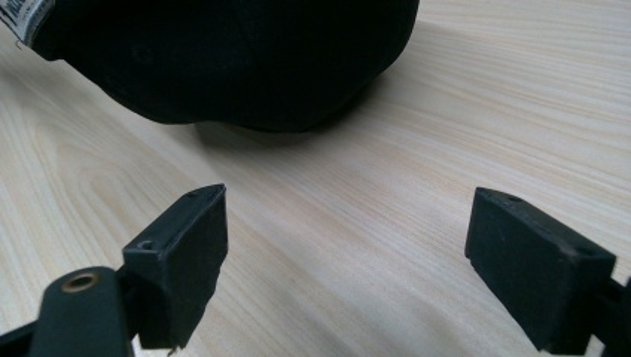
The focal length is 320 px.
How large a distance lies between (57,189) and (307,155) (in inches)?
5.85

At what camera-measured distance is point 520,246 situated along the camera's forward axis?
0.244 ft

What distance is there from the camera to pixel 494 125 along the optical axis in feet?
0.588

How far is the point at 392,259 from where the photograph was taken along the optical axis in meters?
0.135

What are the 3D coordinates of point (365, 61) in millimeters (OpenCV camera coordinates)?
(24, -56, 154)

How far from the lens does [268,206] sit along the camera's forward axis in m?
0.161

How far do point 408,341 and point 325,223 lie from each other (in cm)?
5.9

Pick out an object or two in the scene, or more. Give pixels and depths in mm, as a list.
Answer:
- cap (238, 51): 119 mm

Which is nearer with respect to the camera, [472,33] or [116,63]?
[116,63]

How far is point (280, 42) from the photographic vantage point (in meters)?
0.122

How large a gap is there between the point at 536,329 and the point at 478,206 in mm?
32

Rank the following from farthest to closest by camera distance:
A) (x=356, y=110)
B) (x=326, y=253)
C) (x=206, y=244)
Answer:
(x=356, y=110), (x=326, y=253), (x=206, y=244)

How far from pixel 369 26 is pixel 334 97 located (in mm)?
35

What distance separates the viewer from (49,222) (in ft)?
0.566

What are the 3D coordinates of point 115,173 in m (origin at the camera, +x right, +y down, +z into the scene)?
(-0.119, -0.003, 0.191)

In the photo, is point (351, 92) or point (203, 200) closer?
point (203, 200)

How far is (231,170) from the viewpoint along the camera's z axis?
0.180 meters

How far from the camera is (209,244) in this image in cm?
8.1
